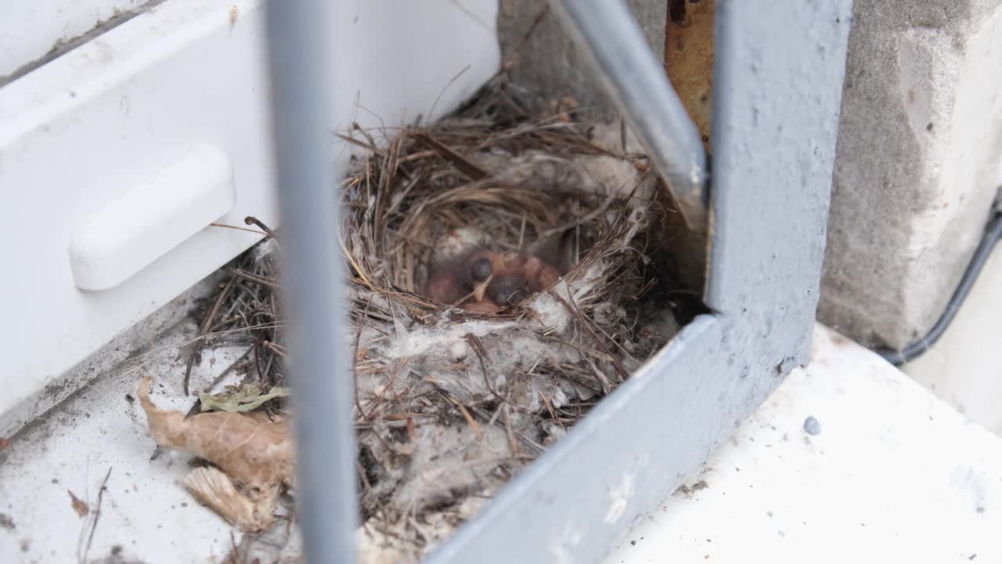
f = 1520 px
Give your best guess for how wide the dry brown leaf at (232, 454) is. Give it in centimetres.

3.1 cm

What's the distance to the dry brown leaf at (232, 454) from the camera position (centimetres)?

47.5 cm

